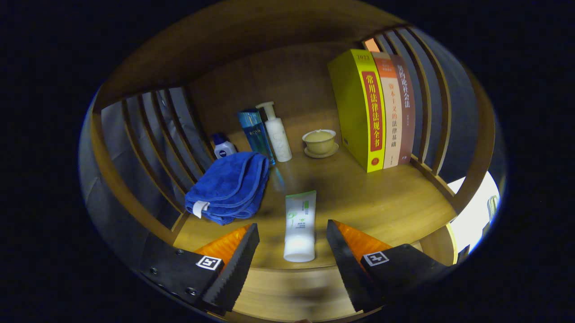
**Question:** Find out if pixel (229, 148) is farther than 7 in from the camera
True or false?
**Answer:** True.

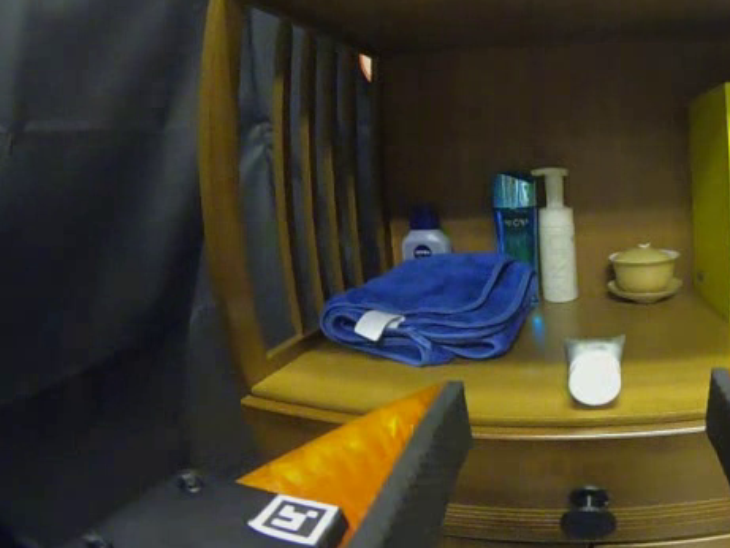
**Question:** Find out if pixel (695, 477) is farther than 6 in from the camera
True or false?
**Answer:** True.

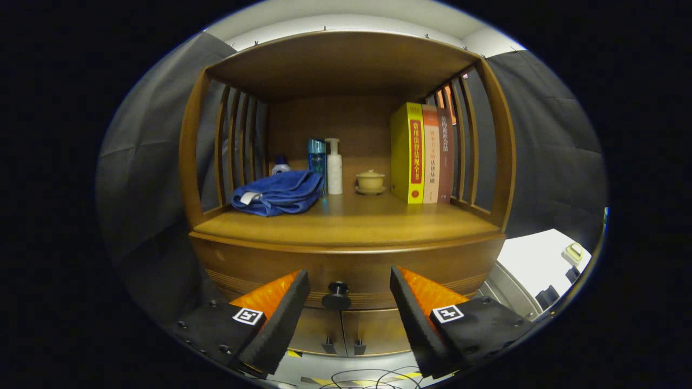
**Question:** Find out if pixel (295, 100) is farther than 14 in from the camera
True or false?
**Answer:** True.

